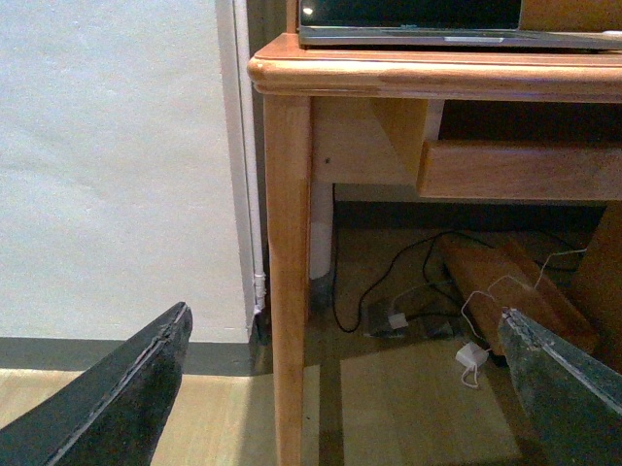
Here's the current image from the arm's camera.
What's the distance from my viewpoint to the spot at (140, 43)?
Approximately 557 millimetres.
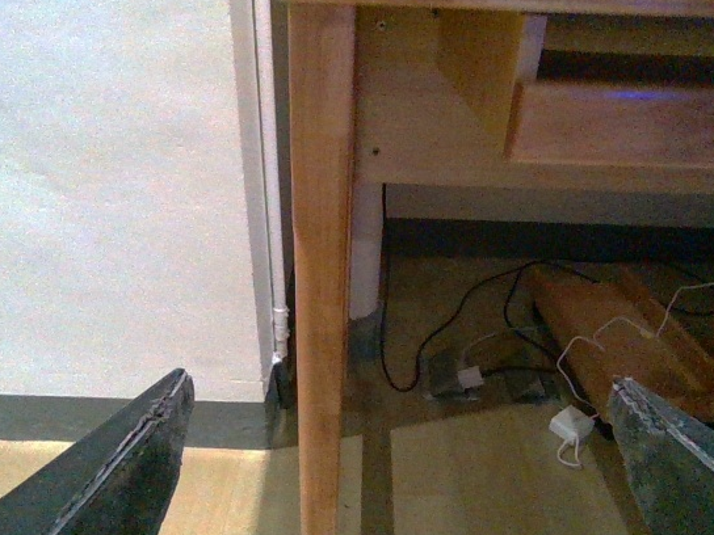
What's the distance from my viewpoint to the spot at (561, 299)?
Approximately 1224 millimetres.
